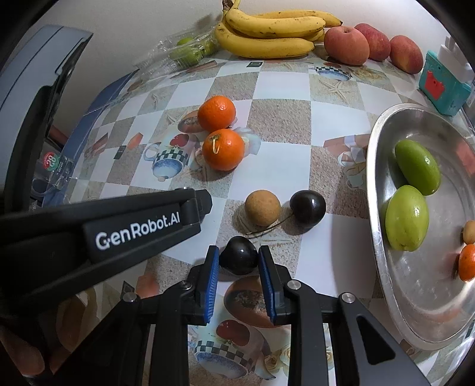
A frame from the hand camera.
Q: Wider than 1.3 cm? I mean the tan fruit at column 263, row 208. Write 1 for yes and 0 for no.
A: 1
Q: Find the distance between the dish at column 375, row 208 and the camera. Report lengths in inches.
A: 4 in.
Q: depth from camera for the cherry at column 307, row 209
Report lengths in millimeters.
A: 118 mm.
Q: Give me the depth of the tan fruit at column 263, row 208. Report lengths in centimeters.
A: 12 cm.
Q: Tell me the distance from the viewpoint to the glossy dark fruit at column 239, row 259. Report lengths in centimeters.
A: 11 cm.
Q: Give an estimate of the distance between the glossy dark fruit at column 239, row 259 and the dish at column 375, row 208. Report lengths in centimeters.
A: 10 cm.
